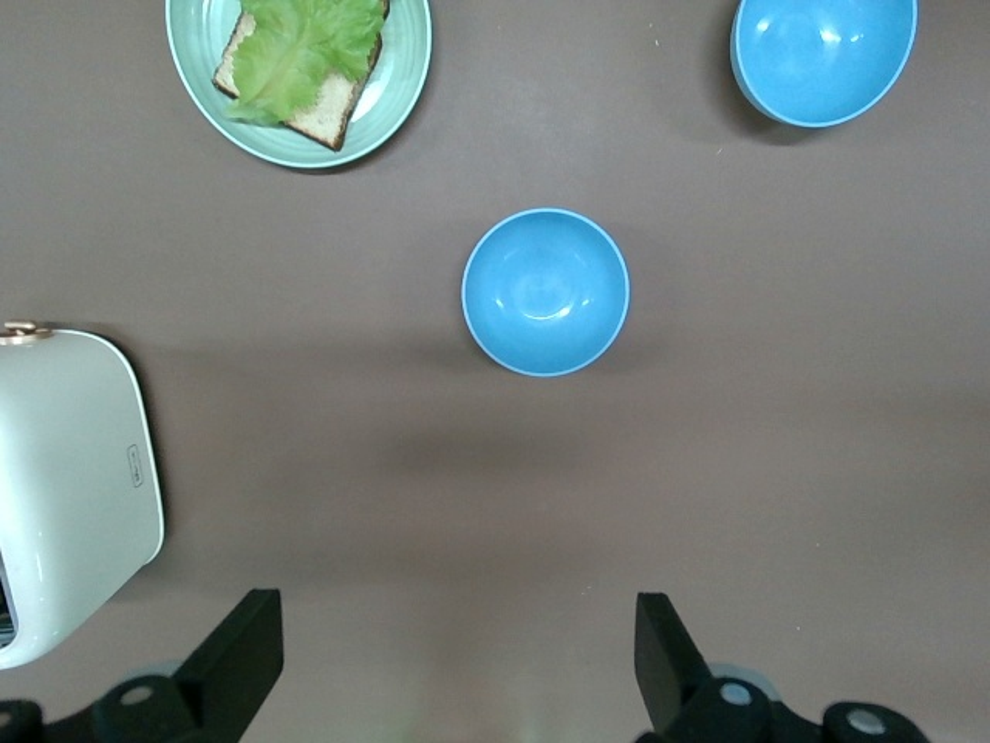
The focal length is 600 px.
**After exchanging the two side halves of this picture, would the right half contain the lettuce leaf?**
yes

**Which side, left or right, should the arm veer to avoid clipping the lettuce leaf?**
right

